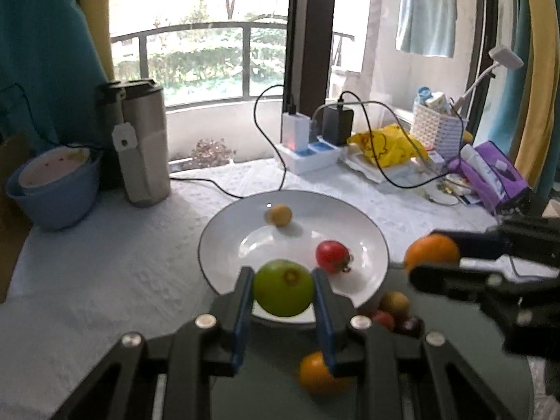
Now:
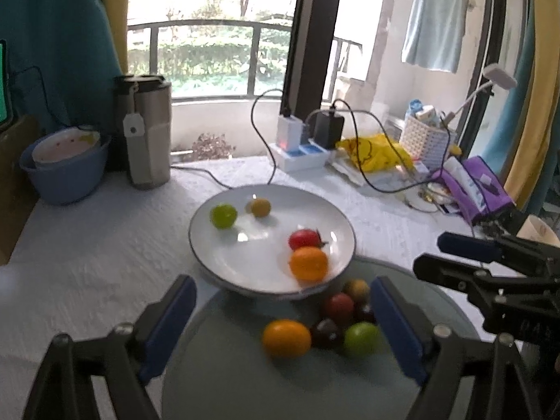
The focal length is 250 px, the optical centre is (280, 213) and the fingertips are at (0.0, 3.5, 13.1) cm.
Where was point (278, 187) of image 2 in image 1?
[292, 193]
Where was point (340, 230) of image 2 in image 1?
[369, 237]
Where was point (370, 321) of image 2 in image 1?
[414, 337]
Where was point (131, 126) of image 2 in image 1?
[122, 139]
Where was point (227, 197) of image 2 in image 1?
[239, 209]
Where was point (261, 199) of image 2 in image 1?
[280, 206]
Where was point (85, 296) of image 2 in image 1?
[89, 337]
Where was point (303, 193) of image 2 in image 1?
[319, 196]
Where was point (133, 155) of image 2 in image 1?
[127, 170]
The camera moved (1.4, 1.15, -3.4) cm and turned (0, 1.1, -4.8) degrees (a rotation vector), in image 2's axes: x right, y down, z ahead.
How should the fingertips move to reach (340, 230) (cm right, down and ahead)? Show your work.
In image 1: (369, 237)
Lens distortion: too large to triangulate
Depth by eye: about 28.0 cm
Right of the camera: about 7.0 cm
Down from the camera: about 2.0 cm
Offset = (right, down, depth) - fingertips = (7.0, 2.0, 28.0) - (0.0, 3.5, 13.1) = (7.0, -1.5, 14.9) cm
Between the fingers? no
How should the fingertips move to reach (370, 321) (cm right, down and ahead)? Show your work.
In image 1: (414, 337)
Lens distortion: too large to triangulate
Depth by eye: about 19.2 cm
Right of the camera: about 7.8 cm
Down from the camera: about 9.4 cm
Offset = (right, down, depth) - fingertips = (7.8, 9.4, 19.2) - (0.0, 3.5, 13.1) = (7.8, 5.9, 6.1) cm
Between the fingers? no
